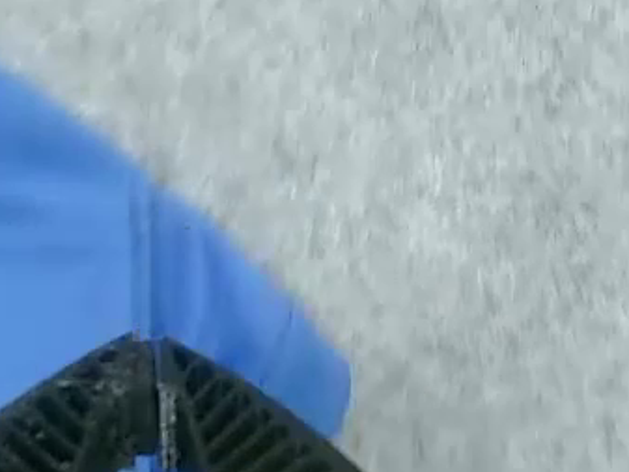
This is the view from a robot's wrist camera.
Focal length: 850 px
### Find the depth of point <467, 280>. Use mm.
Around 253 millimeters.

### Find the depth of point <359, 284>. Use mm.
Around 237 millimeters.

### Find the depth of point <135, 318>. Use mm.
Around 197 millimeters.

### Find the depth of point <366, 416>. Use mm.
Around 237 millimeters.

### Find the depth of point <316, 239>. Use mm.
Around 232 millimeters.

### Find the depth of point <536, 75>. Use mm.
Around 267 millimeters.

